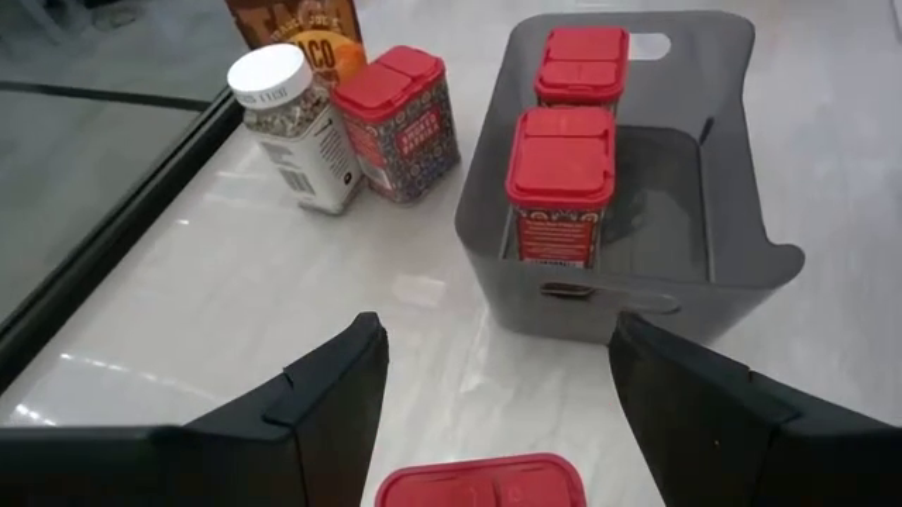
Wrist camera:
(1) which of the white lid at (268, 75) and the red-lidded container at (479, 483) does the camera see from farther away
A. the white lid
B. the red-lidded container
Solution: A. the white lid
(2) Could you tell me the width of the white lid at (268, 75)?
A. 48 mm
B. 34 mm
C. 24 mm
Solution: A. 48 mm
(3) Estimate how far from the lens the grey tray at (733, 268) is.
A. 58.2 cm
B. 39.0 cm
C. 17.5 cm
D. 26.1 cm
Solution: D. 26.1 cm
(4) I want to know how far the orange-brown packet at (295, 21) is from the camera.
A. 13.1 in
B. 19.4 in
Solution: A. 13.1 in
